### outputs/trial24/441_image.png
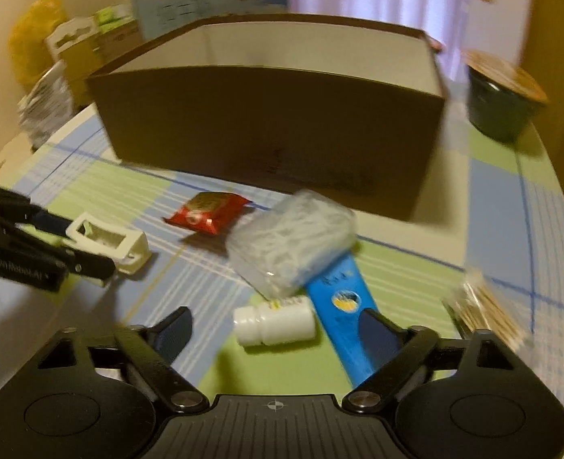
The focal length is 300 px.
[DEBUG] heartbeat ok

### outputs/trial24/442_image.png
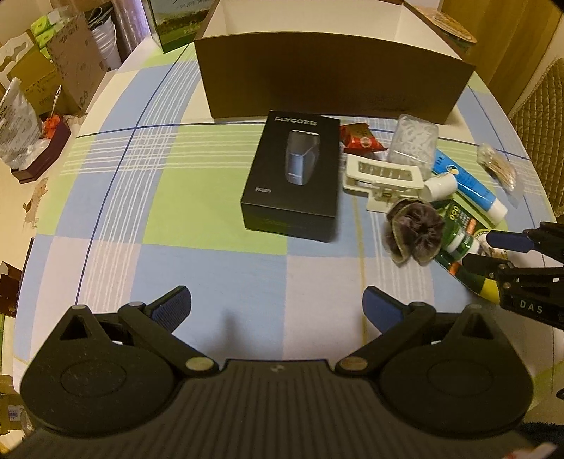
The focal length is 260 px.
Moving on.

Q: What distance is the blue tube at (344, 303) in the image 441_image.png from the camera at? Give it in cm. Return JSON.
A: {"answer_cm": 19.1}
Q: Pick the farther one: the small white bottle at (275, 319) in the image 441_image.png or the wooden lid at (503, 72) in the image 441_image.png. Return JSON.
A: {"answer": "wooden lid"}
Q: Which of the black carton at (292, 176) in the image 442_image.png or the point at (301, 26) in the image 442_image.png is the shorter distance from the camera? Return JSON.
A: {"answer": "black carton at (292, 176) in the image 442_image.png"}
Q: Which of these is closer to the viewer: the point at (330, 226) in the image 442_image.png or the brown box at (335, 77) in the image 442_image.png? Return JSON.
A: {"answer": "point at (330, 226) in the image 442_image.png"}
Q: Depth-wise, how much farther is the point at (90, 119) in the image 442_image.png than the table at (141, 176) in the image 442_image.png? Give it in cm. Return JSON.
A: {"answer_cm": 5.4}
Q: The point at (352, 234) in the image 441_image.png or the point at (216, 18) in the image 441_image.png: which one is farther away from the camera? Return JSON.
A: {"answer": "point at (216, 18) in the image 441_image.png"}
